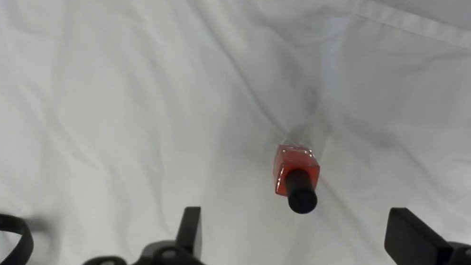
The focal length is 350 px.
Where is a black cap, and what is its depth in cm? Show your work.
Pixel: (298, 184)
Edges: (287, 195), (313, 187)
Size in pixels = √((313 - 287)² + (195 - 187)²) = 27 px
Actual size ≈ 1.6 cm
Distance from the camera = focal length · actual size / size in pixels = 350 · 1.6 / 27 = 20.7 cm
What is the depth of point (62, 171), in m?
0.29
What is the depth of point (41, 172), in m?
0.30
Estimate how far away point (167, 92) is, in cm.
27.1
